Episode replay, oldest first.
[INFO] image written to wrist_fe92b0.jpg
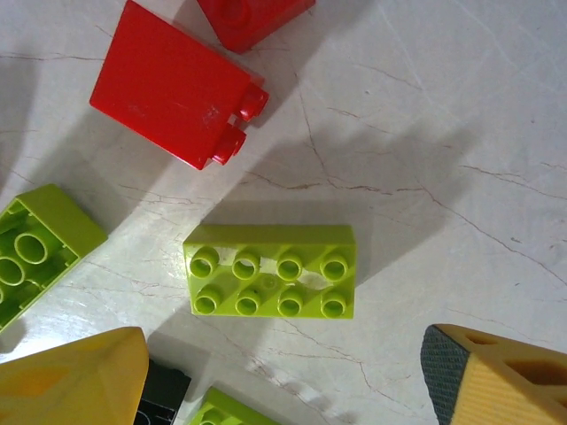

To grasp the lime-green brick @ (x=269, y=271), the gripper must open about 4 centimetres.
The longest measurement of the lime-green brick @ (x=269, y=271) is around 6 centimetres.
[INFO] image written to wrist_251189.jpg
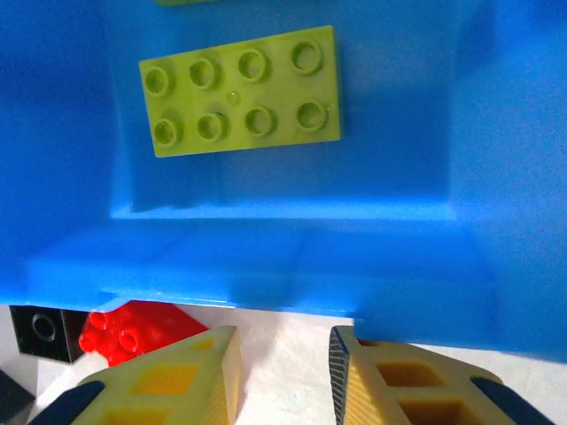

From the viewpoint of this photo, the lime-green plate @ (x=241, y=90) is 11 centimetres away.
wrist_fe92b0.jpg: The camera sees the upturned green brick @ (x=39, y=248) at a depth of 14 centimetres.
